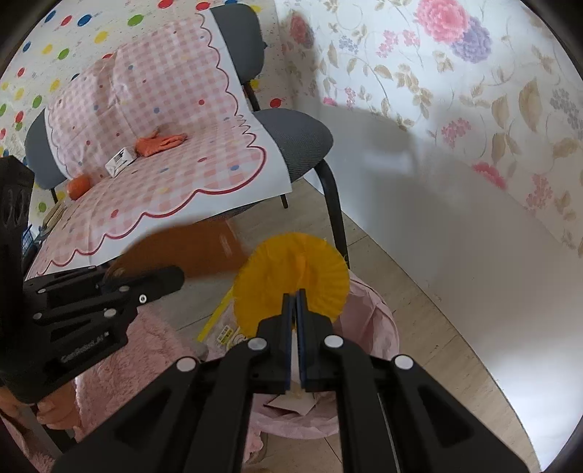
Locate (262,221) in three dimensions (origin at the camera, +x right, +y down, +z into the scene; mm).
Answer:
(-111, -95, 888)

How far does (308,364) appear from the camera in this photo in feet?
0.234

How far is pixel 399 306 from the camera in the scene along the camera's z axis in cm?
56.7

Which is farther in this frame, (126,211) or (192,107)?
(192,107)

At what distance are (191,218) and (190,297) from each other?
561 mm

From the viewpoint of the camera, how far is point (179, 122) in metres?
0.449

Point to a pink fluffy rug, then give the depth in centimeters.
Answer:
[160, 342], 19.5 centimeters

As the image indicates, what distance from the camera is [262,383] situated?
66mm

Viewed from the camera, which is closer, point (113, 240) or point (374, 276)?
point (113, 240)

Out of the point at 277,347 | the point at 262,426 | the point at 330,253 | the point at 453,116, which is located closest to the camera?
the point at 277,347

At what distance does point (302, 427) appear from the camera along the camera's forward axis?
208 mm

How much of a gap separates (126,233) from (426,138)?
0.528 metres

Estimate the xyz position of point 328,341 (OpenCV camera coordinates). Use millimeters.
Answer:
(14, 36, 78)

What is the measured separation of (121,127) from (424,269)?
0.891 meters

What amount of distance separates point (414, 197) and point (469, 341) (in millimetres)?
428

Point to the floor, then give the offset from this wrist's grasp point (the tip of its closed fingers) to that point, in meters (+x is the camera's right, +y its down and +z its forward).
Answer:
[419,317], offset (0.360, 0.165, 0.404)

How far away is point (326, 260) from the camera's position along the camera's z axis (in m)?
0.146

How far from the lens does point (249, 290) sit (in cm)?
15.2

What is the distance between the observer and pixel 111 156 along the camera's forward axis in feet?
1.371
